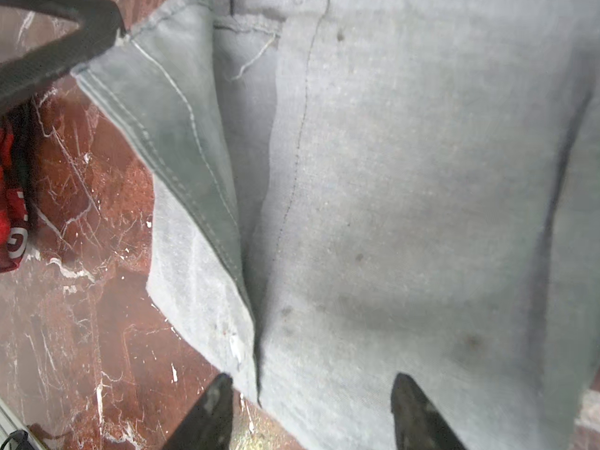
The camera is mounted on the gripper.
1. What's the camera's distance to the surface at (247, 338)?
~152 mm
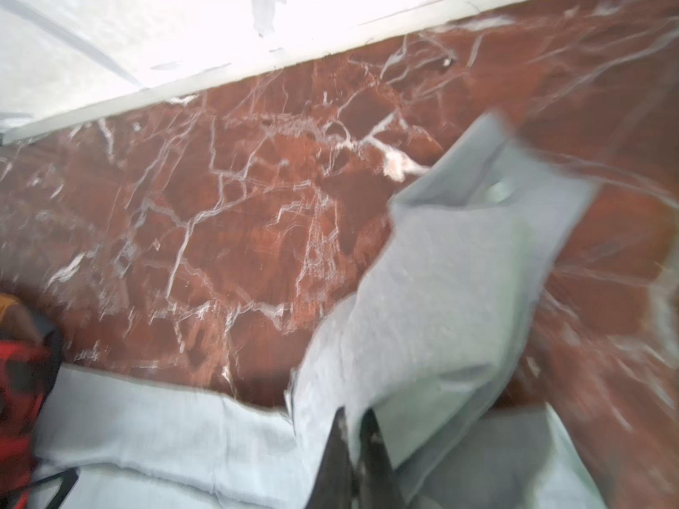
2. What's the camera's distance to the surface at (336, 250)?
~246 mm
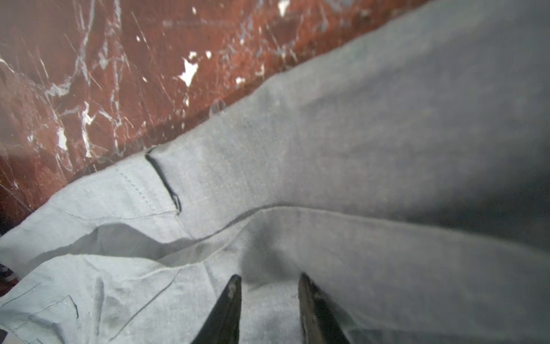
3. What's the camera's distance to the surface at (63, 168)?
~180 mm
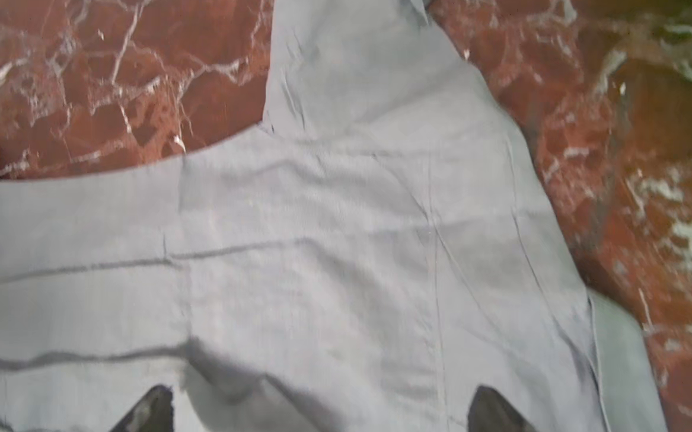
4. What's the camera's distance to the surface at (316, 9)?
~323 mm
